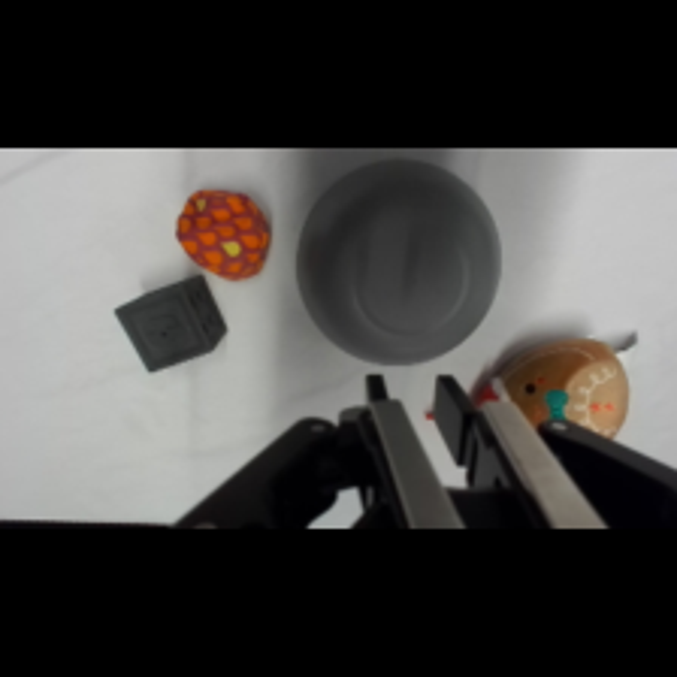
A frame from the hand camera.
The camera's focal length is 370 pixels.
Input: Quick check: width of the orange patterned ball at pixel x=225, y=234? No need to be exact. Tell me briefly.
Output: I'd say 7 cm.
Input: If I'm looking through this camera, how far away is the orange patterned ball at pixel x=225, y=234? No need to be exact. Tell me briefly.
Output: Roughly 27 cm.
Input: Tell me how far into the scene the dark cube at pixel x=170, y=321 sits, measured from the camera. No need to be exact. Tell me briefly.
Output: I'd estimate 28 cm.
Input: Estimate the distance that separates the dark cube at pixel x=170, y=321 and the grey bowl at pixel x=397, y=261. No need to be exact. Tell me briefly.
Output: My estimate is 18 cm.
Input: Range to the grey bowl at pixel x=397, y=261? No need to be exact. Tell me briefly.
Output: Looks like 26 cm.
